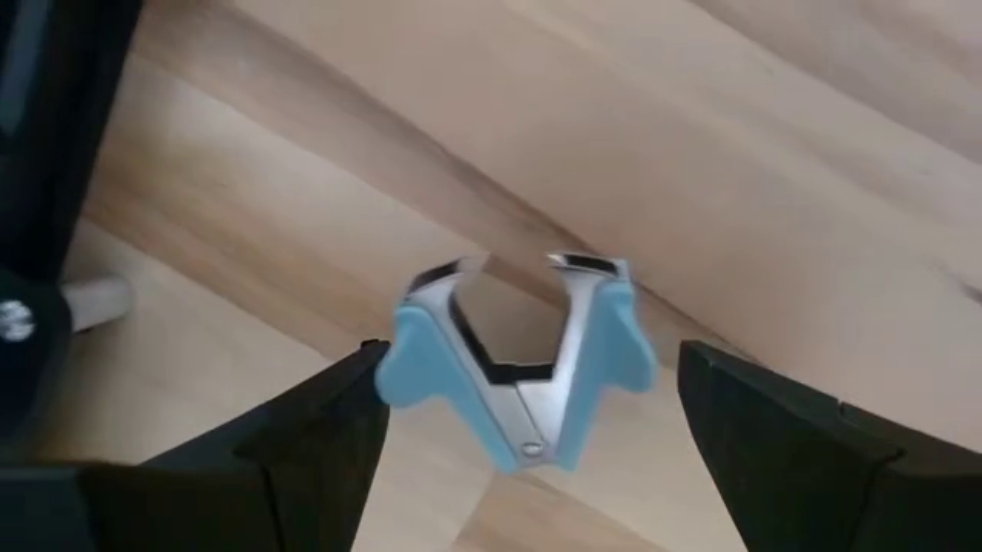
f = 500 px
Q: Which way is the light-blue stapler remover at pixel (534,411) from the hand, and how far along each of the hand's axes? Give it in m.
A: Reaching the light-blue stapler remover at pixel (534,411) means the fingers travel 0.00 m left, 0.00 m down and 0.01 m back.
